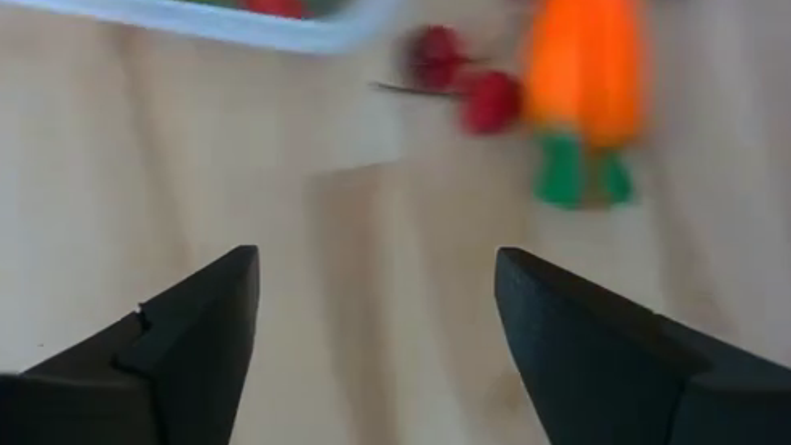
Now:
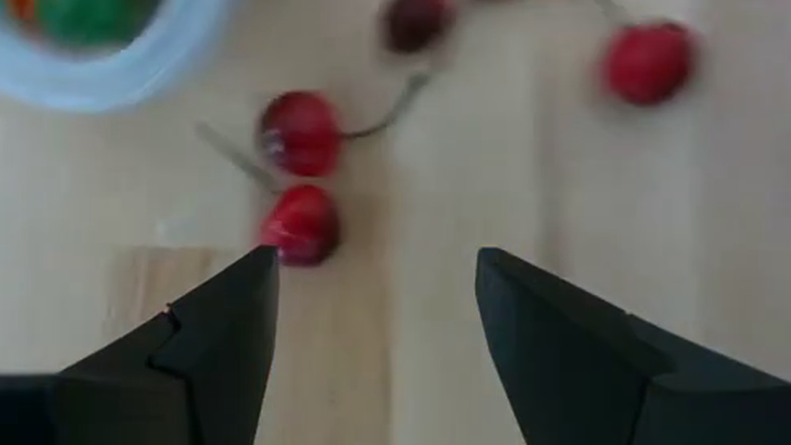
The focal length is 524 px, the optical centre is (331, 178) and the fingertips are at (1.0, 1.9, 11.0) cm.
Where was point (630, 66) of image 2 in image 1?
out of view
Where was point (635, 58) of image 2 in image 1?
out of view
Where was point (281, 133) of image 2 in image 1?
[427, 59]
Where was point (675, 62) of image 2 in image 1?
out of view
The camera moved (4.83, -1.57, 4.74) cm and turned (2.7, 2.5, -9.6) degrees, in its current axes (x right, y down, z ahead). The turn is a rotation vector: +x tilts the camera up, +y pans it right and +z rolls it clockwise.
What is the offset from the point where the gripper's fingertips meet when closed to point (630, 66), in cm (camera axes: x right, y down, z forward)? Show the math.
Same point in image 1: out of view, so can't triangulate
Estimated depth ≈ 14.4 cm
Right of the camera = (x - centre x) * depth / focal length = (630 - 331) * 14.4 / 524 = 8.2 cm
Down from the camera = (y - centre y) * depth / focal length = (66 - 178) * 14.4 / 524 = -3.1 cm
From the fingertips = (right, down, depth) - fingertips = (8.2, -3.1, 14.4) - (1.0, 1.9, 11.0) = (7.2, -5.0, 3.4) cm
Is that point where the fingertips would close? no
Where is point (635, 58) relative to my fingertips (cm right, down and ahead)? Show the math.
Same point in image 1: out of view, so can't triangulate
Estimated depth ≈ 14.3 cm
Right of the camera = (x - centre x) * depth / focal length = (635 - 331) * 14.3 / 524 = 8.3 cm
Down from the camera = (y - centre y) * depth / focal length = (58 - 178) * 14.3 / 524 = -3.3 cm
From the fingertips = (right, down, depth) - fingertips = (8.3, -3.3, 14.3) - (1.0, 1.9, 11.0) = (7.3, -5.2, 3.3) cm
Is that point where the fingertips would close? no
